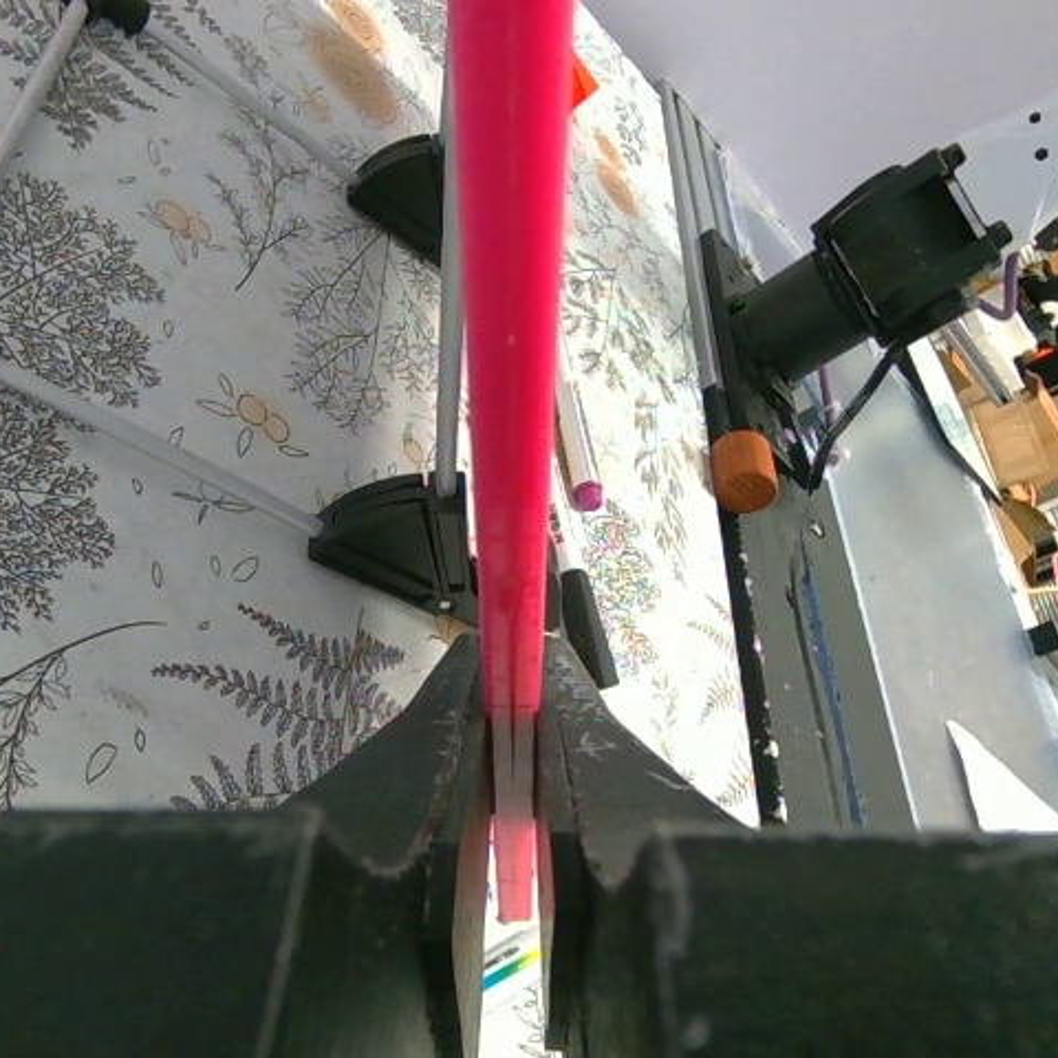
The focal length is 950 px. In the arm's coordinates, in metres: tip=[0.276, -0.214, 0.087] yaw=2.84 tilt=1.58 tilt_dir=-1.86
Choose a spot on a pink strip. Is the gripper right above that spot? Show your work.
Pink strip: at (503, 175)
Going straight down, the gripper lands at: (239, 812)
Offset right in the image ≈ -0.069 m (measured in the arm's xy plane; from this camera angle, the point appears right of the landing spot)
Offset up in the image ≈ -0.034 m (measured in the arm's xy plane; from this camera angle, the point appears above the landing spot)
Image right, in the arm's axes = (cos(yaw), sin(yaw)) = (cos(2.84), sin(2.84)) = (-0.955, 0.297)
Image up, in the arm's axes = (-sin(yaw), cos(yaw)) = (-0.297, -0.955)
Move = offset right × image right + offset up × image up = -0.069 × (-0.955, 0.297) + (-0.034) × (-0.297, -0.955) = (0.076, 0.012) m
Target = tip + move = (0.276, -0.214) + (0.076, 0.012) = (0.352, -0.202) m
Length of the move = √(0.076² + 0.012²) = 0.077 m
Lined up (within 0.02 m)? 0.077 ≥ 0.02, so no
